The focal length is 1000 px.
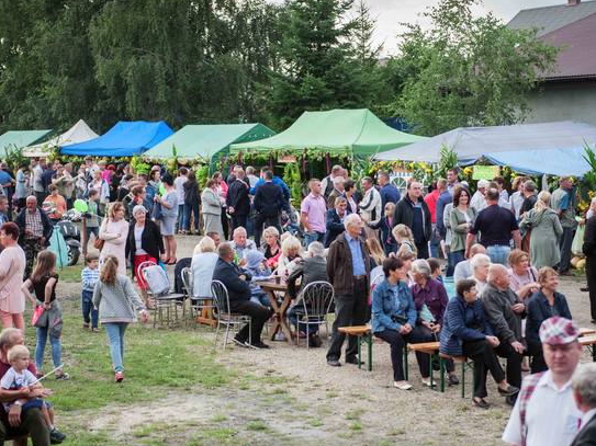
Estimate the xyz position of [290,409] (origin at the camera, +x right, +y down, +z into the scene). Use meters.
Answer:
(-0.07, 1.76, 9.47)

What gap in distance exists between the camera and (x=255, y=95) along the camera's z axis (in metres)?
42.1

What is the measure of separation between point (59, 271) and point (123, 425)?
10.7 m

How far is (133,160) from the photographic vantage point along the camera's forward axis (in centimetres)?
3149

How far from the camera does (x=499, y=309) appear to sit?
31.1ft

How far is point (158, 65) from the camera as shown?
37.8 m

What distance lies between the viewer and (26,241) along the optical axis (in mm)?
15424

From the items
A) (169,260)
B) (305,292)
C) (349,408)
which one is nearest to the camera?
(349,408)

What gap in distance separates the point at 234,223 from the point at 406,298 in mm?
10133

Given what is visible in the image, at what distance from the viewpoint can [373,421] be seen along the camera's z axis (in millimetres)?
8992

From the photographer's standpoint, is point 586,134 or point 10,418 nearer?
point 10,418

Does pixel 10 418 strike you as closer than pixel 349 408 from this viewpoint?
Yes

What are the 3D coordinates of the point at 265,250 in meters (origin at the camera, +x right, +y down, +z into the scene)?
(-0.49, 0.41, 14.88)

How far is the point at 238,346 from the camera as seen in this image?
12438 mm

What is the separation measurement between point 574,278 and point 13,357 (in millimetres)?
12080

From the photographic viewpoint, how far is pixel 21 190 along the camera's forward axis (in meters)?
25.0

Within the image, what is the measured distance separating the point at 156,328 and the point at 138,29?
26.4 meters

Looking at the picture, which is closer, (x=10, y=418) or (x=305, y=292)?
(x=10, y=418)

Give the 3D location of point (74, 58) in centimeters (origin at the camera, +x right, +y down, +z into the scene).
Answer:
(-904, -665, 4056)

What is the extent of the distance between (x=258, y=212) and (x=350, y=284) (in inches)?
318

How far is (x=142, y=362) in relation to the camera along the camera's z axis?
37.7 ft

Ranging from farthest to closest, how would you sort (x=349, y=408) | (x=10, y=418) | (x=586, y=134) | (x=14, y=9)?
(x=14, y=9) > (x=586, y=134) > (x=349, y=408) > (x=10, y=418)

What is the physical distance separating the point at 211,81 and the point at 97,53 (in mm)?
4509
